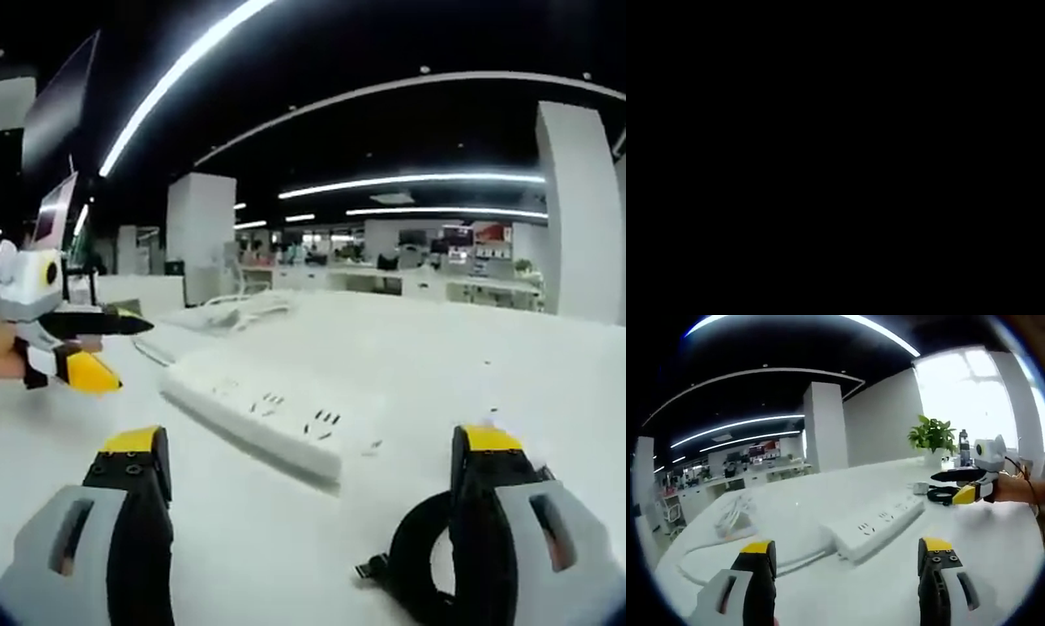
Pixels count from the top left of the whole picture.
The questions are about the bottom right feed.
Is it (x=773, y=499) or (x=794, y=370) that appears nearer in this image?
(x=773, y=499)

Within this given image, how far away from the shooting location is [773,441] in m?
4.125

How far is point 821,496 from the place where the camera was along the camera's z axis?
1.307ft

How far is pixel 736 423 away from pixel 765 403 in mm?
1255

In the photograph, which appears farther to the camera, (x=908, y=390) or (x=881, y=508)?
(x=908, y=390)

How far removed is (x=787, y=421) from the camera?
4.331 metres

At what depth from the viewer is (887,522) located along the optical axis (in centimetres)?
17.9

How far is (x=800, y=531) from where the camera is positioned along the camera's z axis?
0.713ft

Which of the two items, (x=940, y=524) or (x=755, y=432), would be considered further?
(x=755, y=432)

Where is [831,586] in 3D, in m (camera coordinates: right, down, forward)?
(-0.012, 0.110, 0.107)

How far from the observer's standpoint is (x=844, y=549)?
0.501 feet

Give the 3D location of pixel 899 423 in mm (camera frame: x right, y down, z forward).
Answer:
(1100, -1073, 2375)

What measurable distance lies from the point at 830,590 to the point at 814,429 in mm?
3125

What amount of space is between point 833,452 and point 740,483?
219.6 centimetres

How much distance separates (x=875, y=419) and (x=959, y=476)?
2928mm

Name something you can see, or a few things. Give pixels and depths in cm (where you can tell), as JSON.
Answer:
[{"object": "loose white cable", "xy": [726, 516]}, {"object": "small charger", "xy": [920, 488], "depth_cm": 34.0}, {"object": "white cord", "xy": [693, 579]}, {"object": "coiled black cable", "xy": [943, 493]}, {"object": "power strip", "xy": [880, 525], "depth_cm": 17.4}, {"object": "potted plant", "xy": [932, 438], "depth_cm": 73.2}]

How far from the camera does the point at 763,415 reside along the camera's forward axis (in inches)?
139.24

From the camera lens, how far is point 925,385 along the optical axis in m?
1.750
